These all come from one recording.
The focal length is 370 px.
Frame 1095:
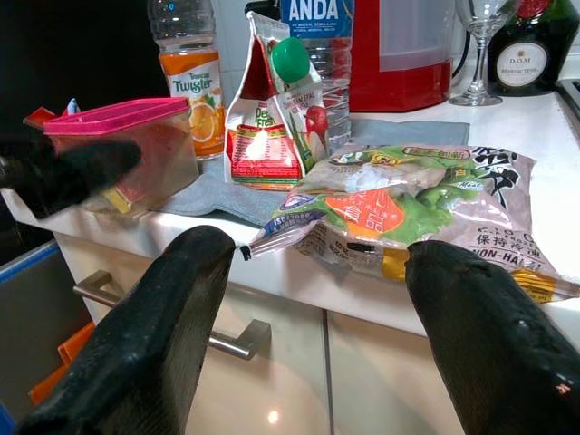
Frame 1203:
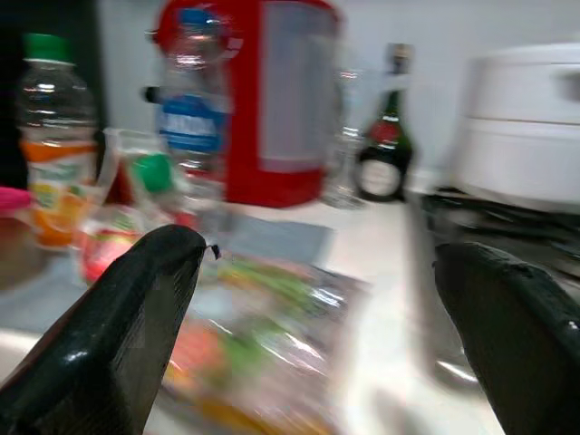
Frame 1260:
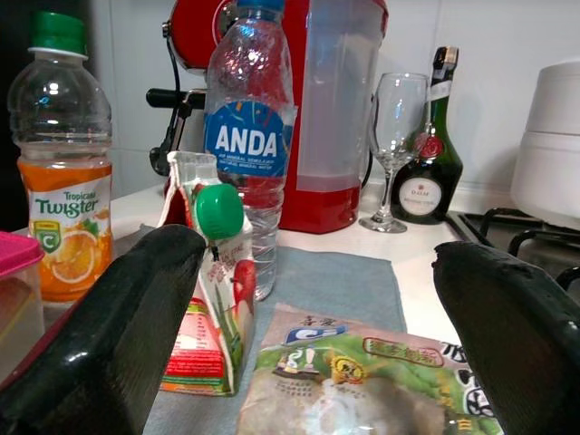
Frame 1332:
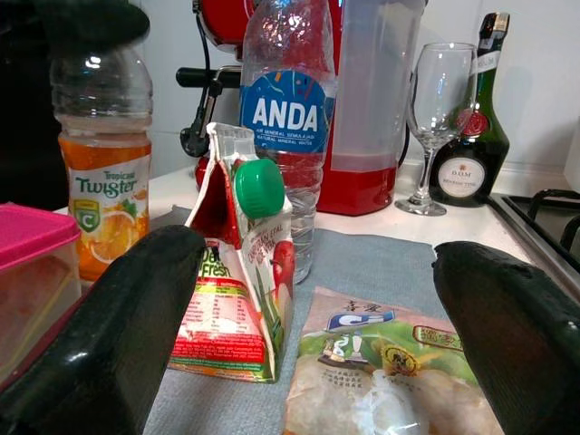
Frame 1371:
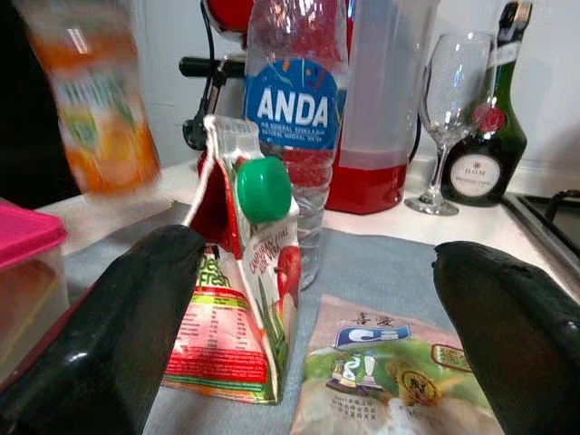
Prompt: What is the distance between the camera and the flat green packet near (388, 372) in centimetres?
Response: 14.3 centimetres

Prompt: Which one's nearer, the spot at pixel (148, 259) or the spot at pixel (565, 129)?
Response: the spot at pixel (148, 259)

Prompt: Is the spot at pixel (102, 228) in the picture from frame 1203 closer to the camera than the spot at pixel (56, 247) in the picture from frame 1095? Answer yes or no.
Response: yes

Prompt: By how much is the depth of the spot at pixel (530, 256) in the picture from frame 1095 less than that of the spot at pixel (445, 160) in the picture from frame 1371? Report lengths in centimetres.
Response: 32.7 centimetres

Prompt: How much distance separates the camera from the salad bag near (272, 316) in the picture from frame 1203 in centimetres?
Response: 20.1 centimetres

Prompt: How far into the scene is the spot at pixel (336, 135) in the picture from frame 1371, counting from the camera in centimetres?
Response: 21.3 centimetres

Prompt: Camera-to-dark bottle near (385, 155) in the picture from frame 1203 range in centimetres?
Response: 55.3 centimetres

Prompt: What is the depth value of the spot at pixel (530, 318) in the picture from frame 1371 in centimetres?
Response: 6.4 centimetres

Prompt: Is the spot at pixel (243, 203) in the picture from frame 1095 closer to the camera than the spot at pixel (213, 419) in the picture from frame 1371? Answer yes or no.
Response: no

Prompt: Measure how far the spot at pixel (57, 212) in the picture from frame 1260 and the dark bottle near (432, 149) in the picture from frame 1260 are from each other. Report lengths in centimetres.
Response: 43.8 centimetres

